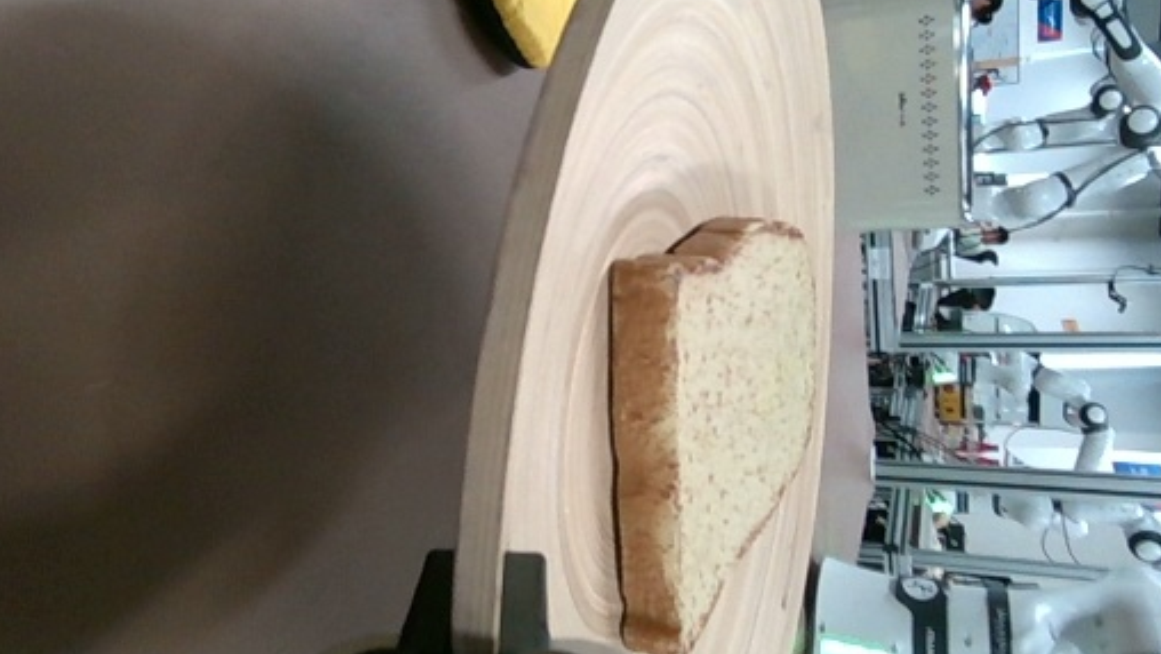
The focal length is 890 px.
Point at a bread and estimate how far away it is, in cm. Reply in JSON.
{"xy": [711, 321], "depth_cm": 25.2}
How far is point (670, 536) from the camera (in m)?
0.240
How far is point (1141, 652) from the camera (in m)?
0.858
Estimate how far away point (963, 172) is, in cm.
83.9
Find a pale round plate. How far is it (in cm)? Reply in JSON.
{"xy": [682, 115], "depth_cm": 24.6}
